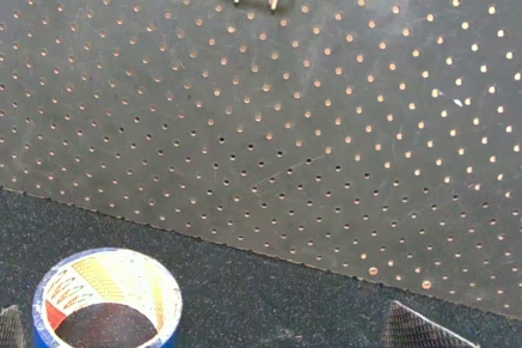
Swinging the camera left or right would put the tape roll closer to the centre of view. Which is it?
Left.

Does the right side of the frame lie nearer to the tape roll than the left side does?
No.

Suppose the pegboard seen at (343,132) moved straight down the image without any sideways drift. Would it end up in the left half of the frame?
No.

